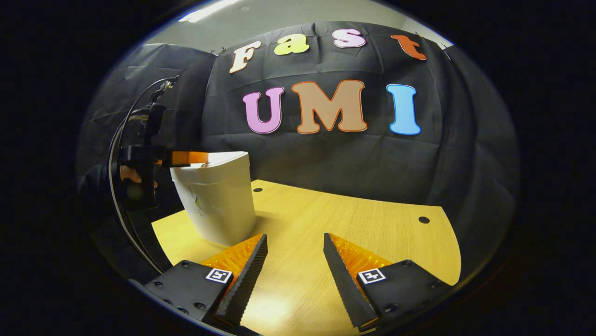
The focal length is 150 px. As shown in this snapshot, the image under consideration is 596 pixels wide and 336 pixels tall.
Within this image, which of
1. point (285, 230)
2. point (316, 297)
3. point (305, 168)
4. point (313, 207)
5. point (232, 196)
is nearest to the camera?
point (316, 297)

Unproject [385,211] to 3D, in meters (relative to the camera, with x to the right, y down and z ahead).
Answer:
(0.379, 0.132, 0.547)

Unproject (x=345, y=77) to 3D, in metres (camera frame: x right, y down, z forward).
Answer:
(0.240, -0.547, 0.526)

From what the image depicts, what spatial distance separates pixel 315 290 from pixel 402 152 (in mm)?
667

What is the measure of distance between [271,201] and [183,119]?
949 mm

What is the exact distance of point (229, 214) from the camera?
35.6 cm

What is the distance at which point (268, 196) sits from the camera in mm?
733

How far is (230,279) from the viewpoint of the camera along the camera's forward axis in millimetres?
66

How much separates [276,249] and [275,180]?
1.841ft

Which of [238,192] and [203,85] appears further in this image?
[203,85]

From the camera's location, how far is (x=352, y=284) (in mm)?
65

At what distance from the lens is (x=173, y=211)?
103.6 centimetres

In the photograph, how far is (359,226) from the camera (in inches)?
18.73

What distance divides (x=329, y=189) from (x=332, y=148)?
242mm

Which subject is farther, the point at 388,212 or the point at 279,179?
the point at 279,179

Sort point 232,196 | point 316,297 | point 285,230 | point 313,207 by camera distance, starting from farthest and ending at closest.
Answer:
point 313,207
point 285,230
point 232,196
point 316,297

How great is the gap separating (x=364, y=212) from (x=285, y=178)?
0.48 meters

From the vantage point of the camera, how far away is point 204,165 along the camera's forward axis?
28.5 cm

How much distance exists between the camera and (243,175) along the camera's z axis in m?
0.40

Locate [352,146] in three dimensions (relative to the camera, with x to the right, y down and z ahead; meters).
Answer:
(0.265, -0.188, 0.645)

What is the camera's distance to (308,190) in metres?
0.78

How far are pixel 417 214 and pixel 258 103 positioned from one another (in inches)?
40.17
